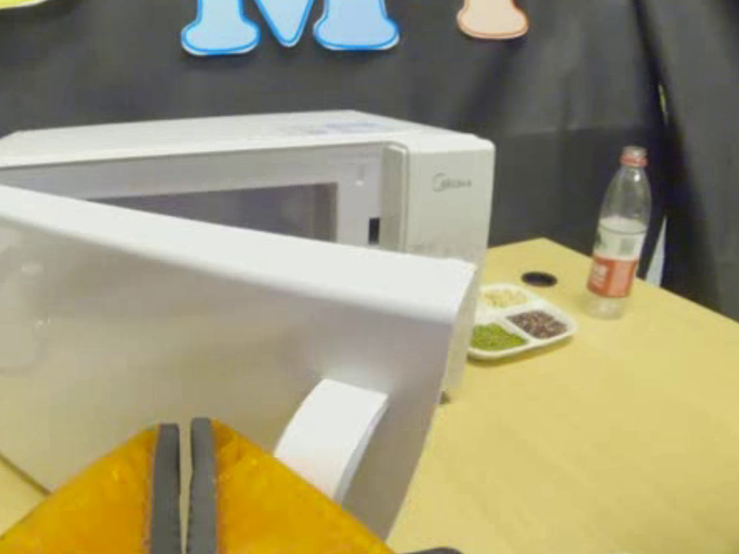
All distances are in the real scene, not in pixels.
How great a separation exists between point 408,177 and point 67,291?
0.264 meters

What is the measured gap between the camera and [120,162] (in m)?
0.310

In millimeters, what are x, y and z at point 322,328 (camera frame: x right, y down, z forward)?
(-13, 17, 154)

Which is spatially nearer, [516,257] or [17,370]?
[17,370]

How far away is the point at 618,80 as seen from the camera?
1.018m

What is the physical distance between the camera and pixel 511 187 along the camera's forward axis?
3.148 ft

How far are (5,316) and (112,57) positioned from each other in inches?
21.60

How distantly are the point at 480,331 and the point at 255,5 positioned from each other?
60.0 cm

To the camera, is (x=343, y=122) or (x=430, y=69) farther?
(x=430, y=69)

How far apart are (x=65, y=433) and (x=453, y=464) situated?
0.313m

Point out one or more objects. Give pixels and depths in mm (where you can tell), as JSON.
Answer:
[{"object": "divided snack dish", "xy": [523, 325], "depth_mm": 662}, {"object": "white microwave oven", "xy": [381, 187], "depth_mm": 409}, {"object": "bottle", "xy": [619, 232], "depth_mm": 630}, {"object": "wooden table", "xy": [664, 445]}]

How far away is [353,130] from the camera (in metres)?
0.435

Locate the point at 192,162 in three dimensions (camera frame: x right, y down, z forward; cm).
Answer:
(-11.6, -8.6, 32.8)

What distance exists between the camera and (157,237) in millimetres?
174

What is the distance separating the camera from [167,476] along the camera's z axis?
0.375ft

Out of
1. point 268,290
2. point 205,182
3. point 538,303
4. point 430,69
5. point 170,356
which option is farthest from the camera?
point 430,69

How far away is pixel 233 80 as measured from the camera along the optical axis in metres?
0.699

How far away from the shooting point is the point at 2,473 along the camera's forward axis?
34.4cm
